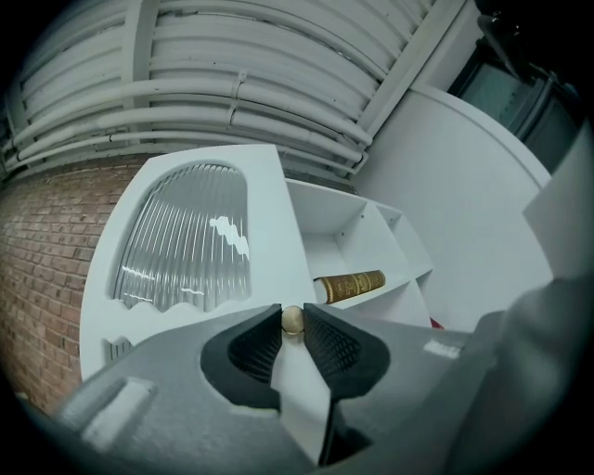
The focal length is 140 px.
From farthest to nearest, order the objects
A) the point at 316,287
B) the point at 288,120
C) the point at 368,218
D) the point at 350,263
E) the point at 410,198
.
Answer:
the point at 288,120, the point at 410,198, the point at 350,263, the point at 368,218, the point at 316,287

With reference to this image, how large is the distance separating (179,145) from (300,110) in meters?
0.811

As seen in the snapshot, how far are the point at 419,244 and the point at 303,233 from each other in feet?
1.839

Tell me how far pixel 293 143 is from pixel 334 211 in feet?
2.215

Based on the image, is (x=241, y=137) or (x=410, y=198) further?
(x=410, y=198)

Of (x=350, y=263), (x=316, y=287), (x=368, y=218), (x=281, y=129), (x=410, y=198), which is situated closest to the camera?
(x=316, y=287)

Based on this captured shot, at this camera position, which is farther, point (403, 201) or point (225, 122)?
point (403, 201)

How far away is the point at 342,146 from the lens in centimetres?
90.2

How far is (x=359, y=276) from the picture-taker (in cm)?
27.3

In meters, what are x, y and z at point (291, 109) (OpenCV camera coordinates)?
(-0.008, -0.710, 0.648)

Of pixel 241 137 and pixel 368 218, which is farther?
pixel 241 137

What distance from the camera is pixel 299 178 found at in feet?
3.309

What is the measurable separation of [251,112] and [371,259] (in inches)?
51.50

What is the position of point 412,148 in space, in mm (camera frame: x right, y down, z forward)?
(887, -633, 760)

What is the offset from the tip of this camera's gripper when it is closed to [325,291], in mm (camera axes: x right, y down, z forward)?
(44, 41, 105)

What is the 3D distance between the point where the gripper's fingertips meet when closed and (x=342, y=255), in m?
0.554

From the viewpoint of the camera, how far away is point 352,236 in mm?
576

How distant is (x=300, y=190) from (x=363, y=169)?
1.172 m

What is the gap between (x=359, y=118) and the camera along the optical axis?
1.028 m

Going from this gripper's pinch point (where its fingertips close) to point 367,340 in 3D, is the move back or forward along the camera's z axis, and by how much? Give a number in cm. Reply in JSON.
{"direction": "back", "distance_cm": 5.7}

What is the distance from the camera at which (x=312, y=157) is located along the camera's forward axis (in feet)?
3.146

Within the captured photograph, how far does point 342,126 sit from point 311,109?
0.237 m

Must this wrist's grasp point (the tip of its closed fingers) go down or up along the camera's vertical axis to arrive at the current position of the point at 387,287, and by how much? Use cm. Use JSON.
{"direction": "down", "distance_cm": 7.3}

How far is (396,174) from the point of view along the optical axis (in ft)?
2.995

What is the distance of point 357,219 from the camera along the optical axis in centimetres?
55.0

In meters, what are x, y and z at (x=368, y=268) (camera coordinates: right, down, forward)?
(0.288, 0.135, 0.496)

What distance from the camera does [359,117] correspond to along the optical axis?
102.9 centimetres
